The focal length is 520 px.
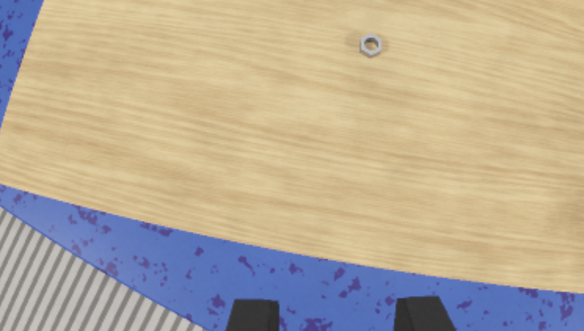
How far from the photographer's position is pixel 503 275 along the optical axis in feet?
1.183

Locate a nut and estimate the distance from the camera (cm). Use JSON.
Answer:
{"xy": [371, 40], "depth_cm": 39.2}

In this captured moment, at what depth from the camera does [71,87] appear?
39.2 centimetres

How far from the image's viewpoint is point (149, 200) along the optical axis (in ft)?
1.229

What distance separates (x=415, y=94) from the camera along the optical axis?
1.271 feet

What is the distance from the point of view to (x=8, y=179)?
37.8 cm

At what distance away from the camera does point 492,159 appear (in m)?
0.377

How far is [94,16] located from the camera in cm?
40.4
